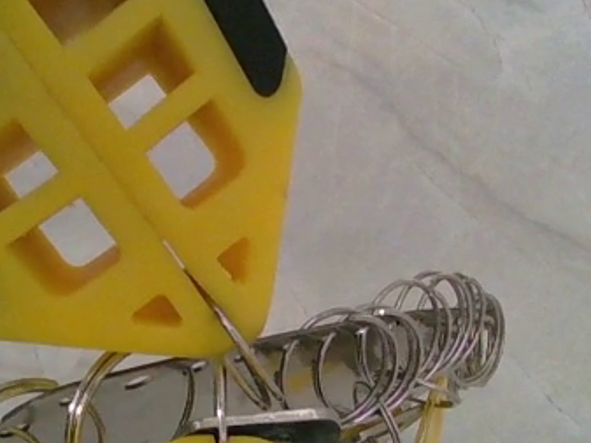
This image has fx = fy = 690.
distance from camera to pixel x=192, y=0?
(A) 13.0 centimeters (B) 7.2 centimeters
B
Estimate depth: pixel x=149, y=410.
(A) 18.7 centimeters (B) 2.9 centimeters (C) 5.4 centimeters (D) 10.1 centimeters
D
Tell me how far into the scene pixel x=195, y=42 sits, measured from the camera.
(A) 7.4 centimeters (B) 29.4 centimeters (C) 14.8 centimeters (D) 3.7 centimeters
A
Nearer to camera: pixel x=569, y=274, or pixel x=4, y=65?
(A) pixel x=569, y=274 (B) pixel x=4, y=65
B
